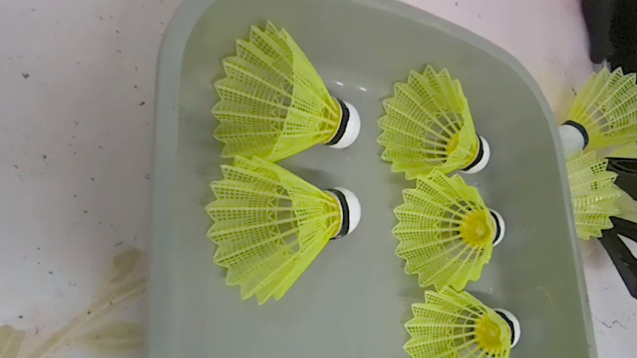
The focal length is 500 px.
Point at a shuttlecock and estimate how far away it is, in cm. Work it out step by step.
Location: (276, 110)
Edge pixels: (223, 154), (316, 71)
Apparent size = √((316 - 223)² + (154 - 71)²) = 125 px
True size ≈ 6.1 cm
Depth = focal length × true size / apparent size = 500 × 6.1 / 125 = 24.4 cm
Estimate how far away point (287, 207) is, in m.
0.224
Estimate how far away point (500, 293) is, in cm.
34.2
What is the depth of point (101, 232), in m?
0.229
